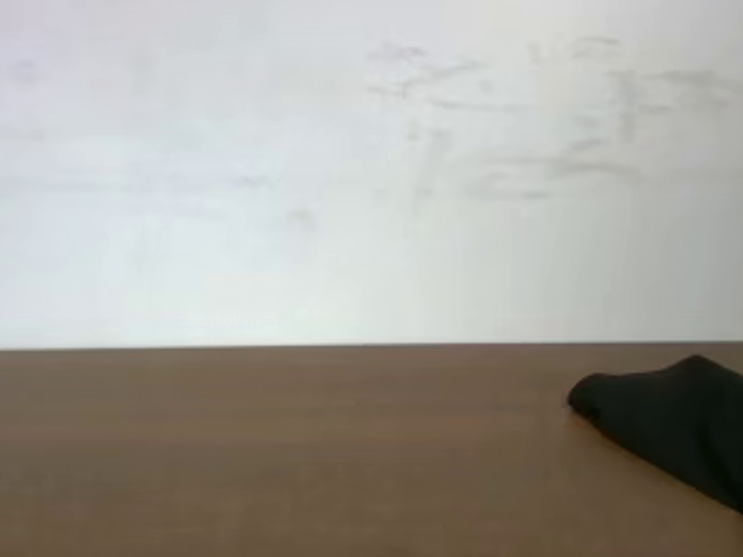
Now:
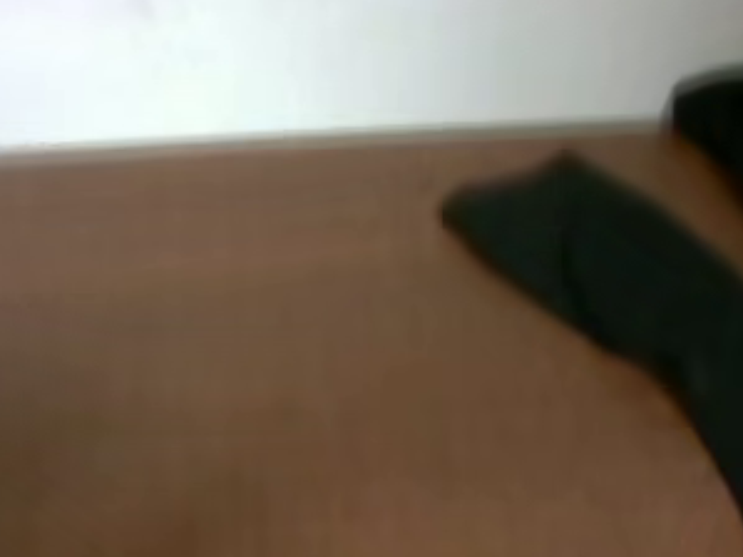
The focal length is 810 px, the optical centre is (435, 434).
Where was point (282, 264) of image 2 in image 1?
[409, 437]
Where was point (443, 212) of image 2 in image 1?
[571, 400]
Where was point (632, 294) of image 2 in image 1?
out of view
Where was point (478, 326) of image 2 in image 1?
[613, 494]
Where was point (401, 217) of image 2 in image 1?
[530, 405]
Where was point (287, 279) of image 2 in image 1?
[413, 448]
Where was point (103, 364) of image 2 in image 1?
[221, 507]
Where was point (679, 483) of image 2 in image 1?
out of view
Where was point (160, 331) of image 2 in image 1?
[282, 484]
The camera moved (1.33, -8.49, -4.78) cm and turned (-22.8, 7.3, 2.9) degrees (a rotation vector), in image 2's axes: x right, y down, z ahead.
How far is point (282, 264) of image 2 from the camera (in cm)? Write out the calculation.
Match in image 1: (409, 437)
Lens distortion: small
Corrected for the turn = (409, 437) rotated by (22.8, -7.3, -2.9) degrees = (288, 99)
Disparity in y = 99 - 264 = -165 px
Pixels from centre = 99 - 434 = -335 px
Depth = (focal length * move down - pixels from centre * move ahead) / disparity = (810 * (-8.49) - (-335) * (-4.78)) / (-165) = (-6876.9 - 1601.3) / (-165) = -8478.2 / (-165) = 51.4 cm
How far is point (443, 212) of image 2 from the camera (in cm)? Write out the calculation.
Match in image 1: (571, 400)
Lens distortion: small
Corrected for the turn = (571, 400) rotated by (22.8, -7.3, -2.9) degrees = (463, 50)
Disparity in y = 50 - 212 = -162 px
Pixels from centre = 50 - 434 = -384 px
Depth = (focal length * move down - pixels from centre * move ahead) / disparity = (810 * (-8.49) - (-384) * (-4.78)) / (-162) = (-6876.9 - 1835.52) / (-162) = -8712.42 / (-162) = 53.8 cm
